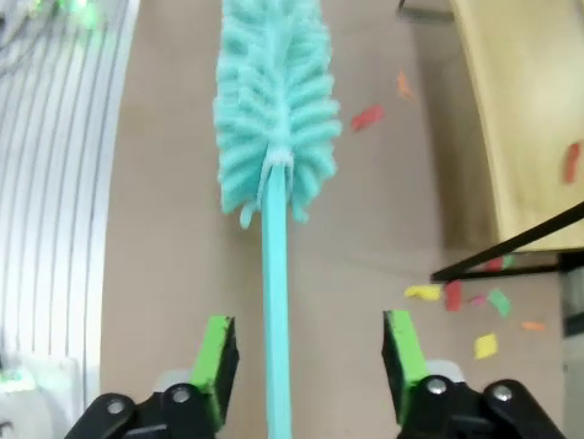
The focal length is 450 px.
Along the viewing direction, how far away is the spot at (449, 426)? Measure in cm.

9.1 centimeters

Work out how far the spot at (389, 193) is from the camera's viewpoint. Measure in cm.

54.5 centimeters

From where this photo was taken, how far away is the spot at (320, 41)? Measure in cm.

24.7 centimeters

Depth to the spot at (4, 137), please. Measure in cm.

66.3 centimeters

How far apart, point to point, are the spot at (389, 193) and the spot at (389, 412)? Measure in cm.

26.6 centimeters

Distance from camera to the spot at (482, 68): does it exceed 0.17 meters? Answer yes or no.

yes

